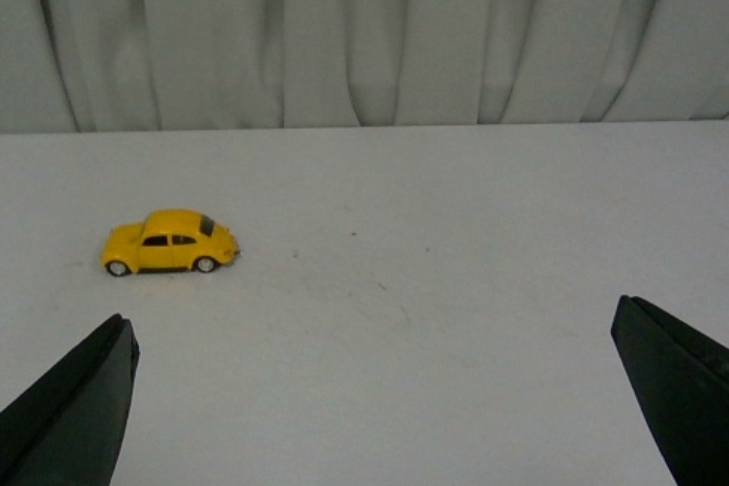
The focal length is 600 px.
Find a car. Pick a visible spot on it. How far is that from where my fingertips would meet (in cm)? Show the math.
Where the fingertips would meet: pixel (347, 319), depth ≈ 10.0 cm
Car: pixel (175, 238), depth ≈ 47.5 cm
Forward = object depth - fingertip depth = 47.5 - 10.0 = 37.5 cm
Right of the fingertips ≈ -10.8 cm
Down from the fingertips ≈ 2.0 cm
Distance = √(forward² + right² + down²) = √(37.5² + (-10.8)² + 2.0²) = 39.1 cm
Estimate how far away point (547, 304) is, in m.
0.471
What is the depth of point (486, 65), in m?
0.652
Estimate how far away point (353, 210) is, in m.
0.597
